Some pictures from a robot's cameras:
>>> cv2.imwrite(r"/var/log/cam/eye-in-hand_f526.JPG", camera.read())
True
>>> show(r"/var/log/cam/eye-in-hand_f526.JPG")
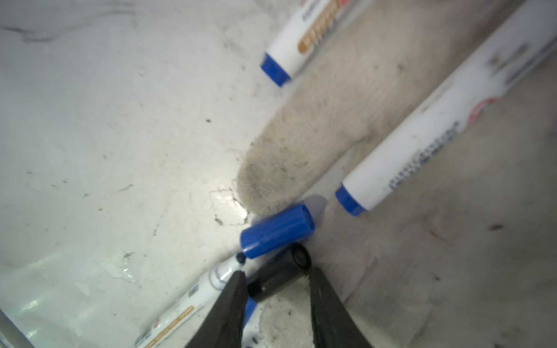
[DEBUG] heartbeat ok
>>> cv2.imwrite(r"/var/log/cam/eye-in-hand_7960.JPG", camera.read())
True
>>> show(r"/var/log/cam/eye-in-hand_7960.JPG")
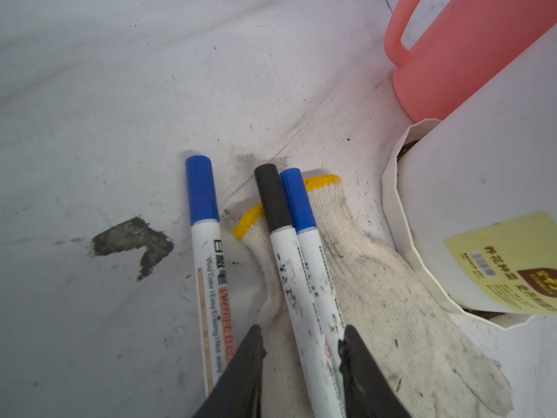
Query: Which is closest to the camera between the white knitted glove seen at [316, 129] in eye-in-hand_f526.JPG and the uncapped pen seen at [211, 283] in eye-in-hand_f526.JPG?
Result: the white knitted glove
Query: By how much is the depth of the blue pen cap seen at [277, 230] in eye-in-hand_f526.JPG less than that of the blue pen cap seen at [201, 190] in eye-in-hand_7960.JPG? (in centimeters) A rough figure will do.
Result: 3 cm
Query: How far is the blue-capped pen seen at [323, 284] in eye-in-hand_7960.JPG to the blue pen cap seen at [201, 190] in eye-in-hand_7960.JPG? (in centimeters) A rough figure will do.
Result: 8 cm
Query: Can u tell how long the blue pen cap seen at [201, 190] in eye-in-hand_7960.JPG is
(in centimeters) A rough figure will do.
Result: 3 cm
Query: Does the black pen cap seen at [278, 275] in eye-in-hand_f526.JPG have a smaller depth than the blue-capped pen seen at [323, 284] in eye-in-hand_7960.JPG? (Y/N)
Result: Y
